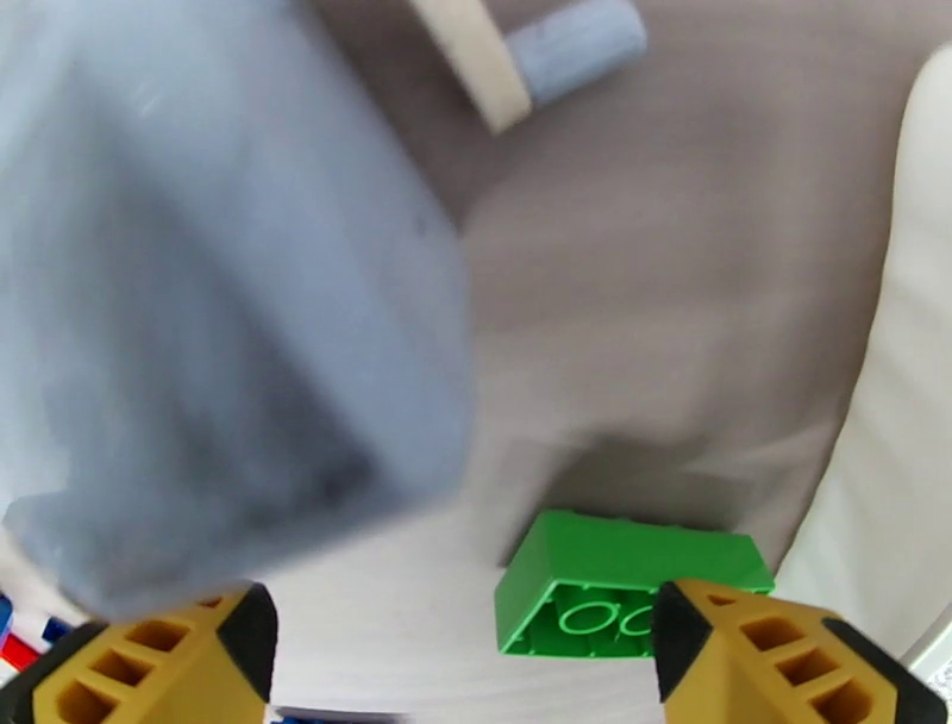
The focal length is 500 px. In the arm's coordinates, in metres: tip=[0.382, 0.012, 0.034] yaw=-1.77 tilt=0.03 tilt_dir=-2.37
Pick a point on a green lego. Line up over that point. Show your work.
Green lego: pixel (583, 579)
Going straight down, the gripper lands at: (479, 545)
Gap right in the image ~ 0.020 m
Gap up in the image ~ 0.006 m, after correcting for the viewing angle (in raw pixels, the point is below the landing spot)
Image right, in the arm's axes = (cos(yaw), sin(yaw)) = (cos(-1.77), sin(-1.77)) = (-0.198, -0.980)
Image up, in the arm's axes = (-sin(yaw), cos(yaw)) = (0.980, -0.198)
Move = gap right * image right + gap up * image up = 0.020 * (-0.198, -0.980) + 0.006 * (0.980, -0.198) = (0.002, -0.021) m
Goal = tip + move = (0.382, 0.012) + (0.002, -0.021) = (0.384, -0.009) m
Length of the move = sqrt(0.002**2 + (-0.021)**2) = 0.021 m
Already lined up (within 0.02 m)? 0.021 >= 0.02, so no
